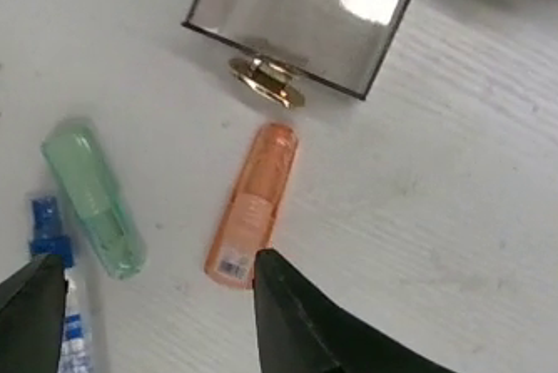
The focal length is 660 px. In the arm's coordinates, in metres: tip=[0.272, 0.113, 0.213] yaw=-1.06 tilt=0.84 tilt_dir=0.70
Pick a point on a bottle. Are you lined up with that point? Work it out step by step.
Bottle: pixel (248, 223)
Spot straight below the gripper: (250, 199)
Offset right in the picture ~ -0.002 m
Offset up in the picture ~ -0.012 m
Picture right, in the arm's axes = (cos(yaw), sin(yaw)) = (cos(-1.06), sin(-1.06)) = (0.489, -0.872)
Picture up, in the arm's axes = (-sin(yaw), cos(yaw)) = (0.872, 0.489)
Move = offset right * picture right + offset up * picture up = -0.002 * (0.489, -0.872) + (-0.012) * (0.872, 0.489) = (-0.011, -0.004) m
Target = tip + move = (0.272, 0.113) + (-0.011, -0.004) = (0.261, 0.109) m
Distance to move = sqrt((-0.011)**2 + (-0.004)**2) = 0.012 m
Lined up (within 0.02 m)? 0.012 < 0.02, so yes
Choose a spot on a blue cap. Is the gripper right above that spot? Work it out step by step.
Blue cap: pixel (50, 214)
Spot straight below the gripper: (250, 199)
Offset right in the picture ~ -0.103 m
Offset up in the picture ~ -0.008 m
Picture right, in the arm's axes = (cos(yaw), sin(yaw)) = (cos(-1.06), sin(-1.06)) = (0.489, -0.872)
Picture up, in the arm's axes = (-sin(yaw), cos(yaw)) = (0.872, 0.489)
Move = offset right * picture right + offset up * picture up = -0.103 * (0.489, -0.872) + (-0.008) * (0.872, 0.489) = (-0.057, 0.086) m
Target = tip + move = (0.272, 0.113) + (-0.057, 0.086) = (0.215, 0.199) m
Distance to move = sqrt((-0.057)**2 + 0.086**2) = 0.103 m
Lined up (within 0.02 m)? 0.103 >= 0.02, so no
